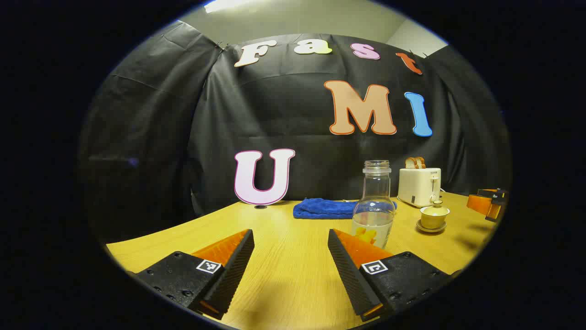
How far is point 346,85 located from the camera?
0.58 metres

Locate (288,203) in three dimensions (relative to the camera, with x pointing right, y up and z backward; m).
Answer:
(-0.018, -0.175, -0.623)

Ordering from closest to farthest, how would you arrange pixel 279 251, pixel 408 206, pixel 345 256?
pixel 345 256 → pixel 279 251 → pixel 408 206

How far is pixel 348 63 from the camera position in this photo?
0.57 metres

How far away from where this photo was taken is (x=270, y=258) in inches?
7.96

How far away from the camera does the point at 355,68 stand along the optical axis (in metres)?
0.57

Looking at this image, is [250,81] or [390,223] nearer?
[390,223]

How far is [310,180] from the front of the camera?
64.2cm

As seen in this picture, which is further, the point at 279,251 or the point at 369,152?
the point at 369,152

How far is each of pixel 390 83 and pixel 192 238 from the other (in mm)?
1099

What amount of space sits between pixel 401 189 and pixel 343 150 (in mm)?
340

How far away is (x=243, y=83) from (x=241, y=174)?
0.56 m

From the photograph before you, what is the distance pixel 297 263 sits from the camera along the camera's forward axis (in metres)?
0.19

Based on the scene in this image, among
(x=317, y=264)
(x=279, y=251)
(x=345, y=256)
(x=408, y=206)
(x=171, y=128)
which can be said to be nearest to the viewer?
(x=345, y=256)

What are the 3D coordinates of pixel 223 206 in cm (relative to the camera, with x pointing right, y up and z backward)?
(-33.6, -21.5, -63.6)

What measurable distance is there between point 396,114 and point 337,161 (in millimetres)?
431

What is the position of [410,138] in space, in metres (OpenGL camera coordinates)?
(0.601, 0.169, -0.550)

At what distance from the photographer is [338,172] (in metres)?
0.62

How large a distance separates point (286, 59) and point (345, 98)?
0.44 m

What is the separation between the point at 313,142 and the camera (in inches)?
24.66

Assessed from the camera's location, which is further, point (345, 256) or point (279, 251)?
point (279, 251)

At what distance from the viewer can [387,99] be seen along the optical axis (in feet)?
1.84

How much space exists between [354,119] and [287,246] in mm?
609
